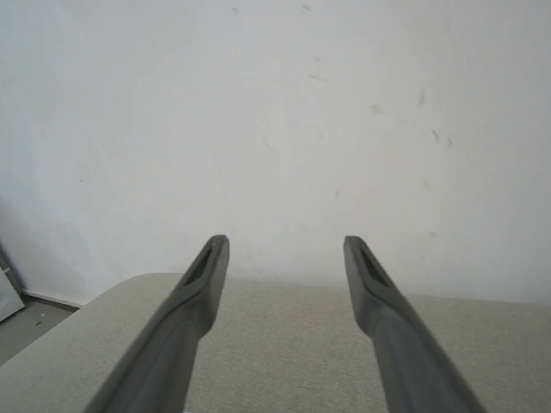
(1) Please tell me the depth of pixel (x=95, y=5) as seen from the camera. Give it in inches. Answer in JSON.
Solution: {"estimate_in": 24.4}
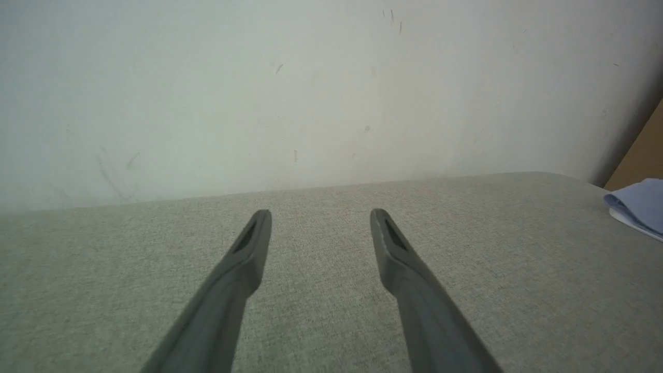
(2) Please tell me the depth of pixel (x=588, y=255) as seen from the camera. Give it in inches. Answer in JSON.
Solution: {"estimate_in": 8.3}
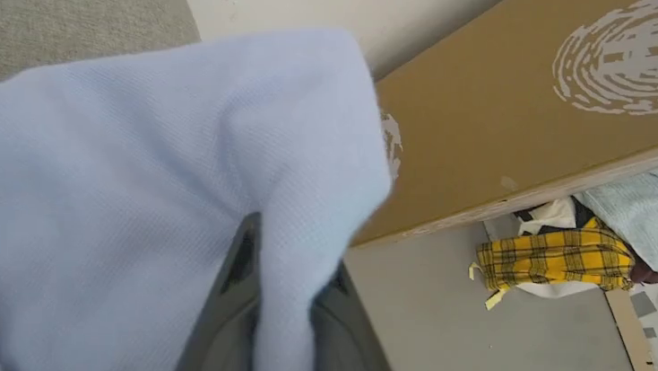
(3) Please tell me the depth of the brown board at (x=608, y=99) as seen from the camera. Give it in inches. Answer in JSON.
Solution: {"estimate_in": 21.6}
